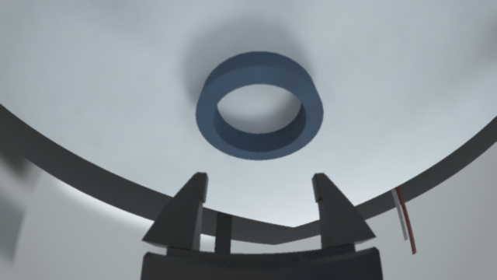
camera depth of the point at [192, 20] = 0.11 m
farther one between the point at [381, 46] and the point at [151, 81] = The point at [151, 81]
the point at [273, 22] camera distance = 0.11 m
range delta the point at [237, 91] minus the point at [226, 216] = -2.37 m
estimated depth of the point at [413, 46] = 0.10 m
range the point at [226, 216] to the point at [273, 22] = 2.70 m
